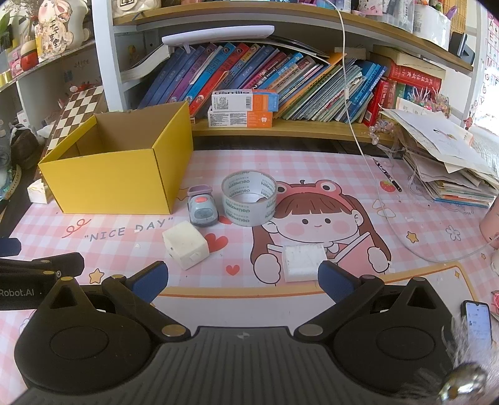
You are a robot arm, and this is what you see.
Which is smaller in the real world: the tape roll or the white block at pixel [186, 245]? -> the white block
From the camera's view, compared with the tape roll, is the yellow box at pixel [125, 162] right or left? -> left
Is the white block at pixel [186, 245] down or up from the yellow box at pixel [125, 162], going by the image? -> down
